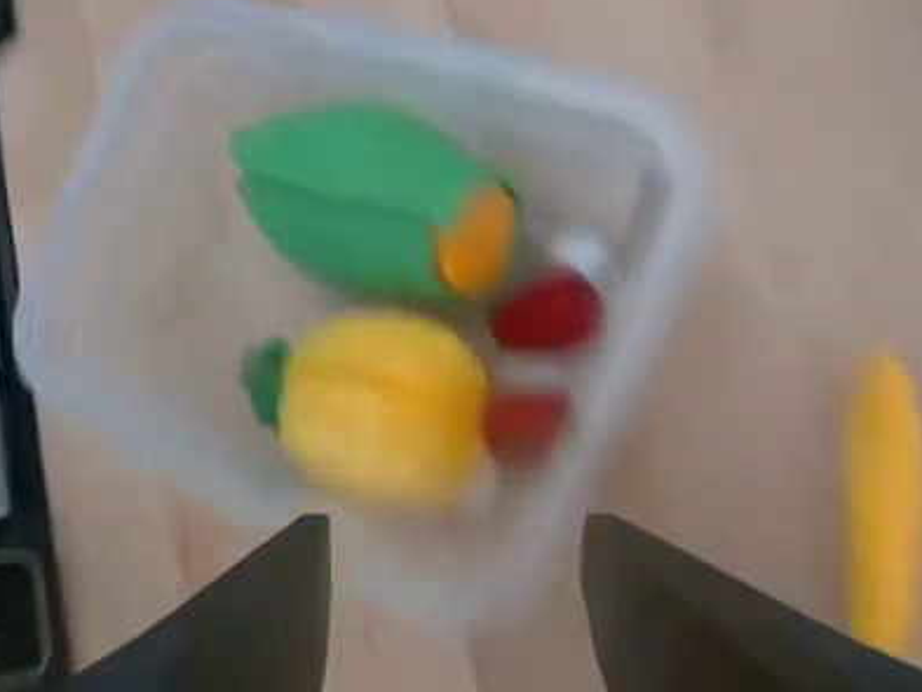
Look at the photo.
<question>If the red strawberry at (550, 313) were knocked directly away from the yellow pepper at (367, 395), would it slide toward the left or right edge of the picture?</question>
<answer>right</answer>
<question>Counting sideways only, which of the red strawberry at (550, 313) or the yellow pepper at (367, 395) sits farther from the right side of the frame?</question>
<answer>the yellow pepper</answer>
